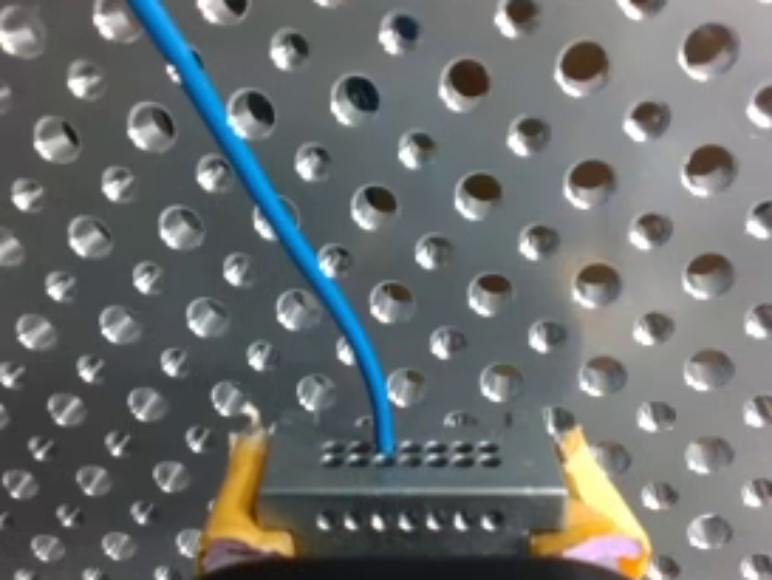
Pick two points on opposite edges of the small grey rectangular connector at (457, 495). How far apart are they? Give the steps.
Physical size ≈ 4.0 cm
Edge pixels: (262, 483), (564, 502)
Size in the image = √((564 - 262)² + (502 - 483)²) = 303 px
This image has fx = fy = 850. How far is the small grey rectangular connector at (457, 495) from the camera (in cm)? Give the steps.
Depth = focal length × physical size / size in the image = 850 × 4.0 / 303 = 11.2 cm
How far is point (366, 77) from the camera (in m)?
0.151
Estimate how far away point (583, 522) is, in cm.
11.4
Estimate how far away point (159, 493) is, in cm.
20.4
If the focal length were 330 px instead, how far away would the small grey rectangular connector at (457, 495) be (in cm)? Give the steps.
Depth = focal length × physical size / size in the image = 330 × 4.0 / 303 = 4.4 cm
